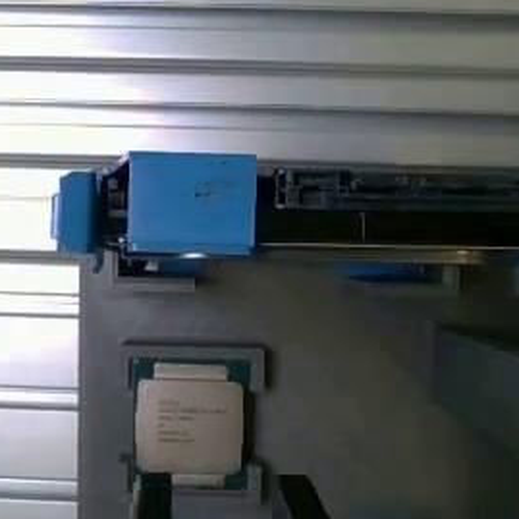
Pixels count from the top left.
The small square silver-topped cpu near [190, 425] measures 1.6 inches across.
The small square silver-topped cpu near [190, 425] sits 11.5 inches from the camera.
